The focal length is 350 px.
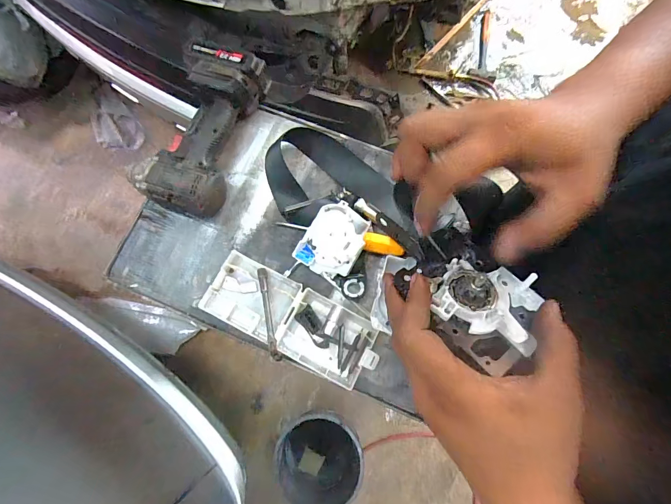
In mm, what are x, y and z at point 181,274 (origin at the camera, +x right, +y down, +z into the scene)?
(-212, 30, 484)

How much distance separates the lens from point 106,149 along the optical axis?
1.516m

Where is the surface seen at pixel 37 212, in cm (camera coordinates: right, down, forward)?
(-131.2, -17.6, 153.6)

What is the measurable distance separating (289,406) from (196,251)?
104.2 cm

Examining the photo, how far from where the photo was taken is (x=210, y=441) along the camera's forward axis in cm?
88.4

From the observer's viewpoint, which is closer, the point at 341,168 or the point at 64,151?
the point at 341,168

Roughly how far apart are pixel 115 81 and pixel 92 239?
0.696 m

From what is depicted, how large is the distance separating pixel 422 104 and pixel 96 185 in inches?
57.98

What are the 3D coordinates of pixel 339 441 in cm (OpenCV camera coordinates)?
(1.5, 63.8, 120.9)

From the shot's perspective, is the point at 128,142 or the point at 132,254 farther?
the point at 128,142

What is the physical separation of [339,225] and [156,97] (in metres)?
0.971

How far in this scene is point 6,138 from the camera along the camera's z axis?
1.585 metres

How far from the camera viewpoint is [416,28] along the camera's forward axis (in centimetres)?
156.2

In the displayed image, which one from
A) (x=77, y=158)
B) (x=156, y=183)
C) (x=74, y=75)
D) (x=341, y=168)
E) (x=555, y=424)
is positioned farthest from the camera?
(x=77, y=158)

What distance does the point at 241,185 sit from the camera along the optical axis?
513 millimetres

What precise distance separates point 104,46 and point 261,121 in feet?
2.798

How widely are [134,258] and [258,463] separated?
1.044 meters

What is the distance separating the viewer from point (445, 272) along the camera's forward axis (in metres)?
0.275

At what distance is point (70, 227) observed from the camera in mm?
1500

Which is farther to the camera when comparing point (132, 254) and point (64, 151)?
point (64, 151)

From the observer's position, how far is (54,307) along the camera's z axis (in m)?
1.015

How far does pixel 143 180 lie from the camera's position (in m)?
0.457

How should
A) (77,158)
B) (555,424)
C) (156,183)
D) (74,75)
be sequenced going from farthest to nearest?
1. (77,158)
2. (74,75)
3. (156,183)
4. (555,424)
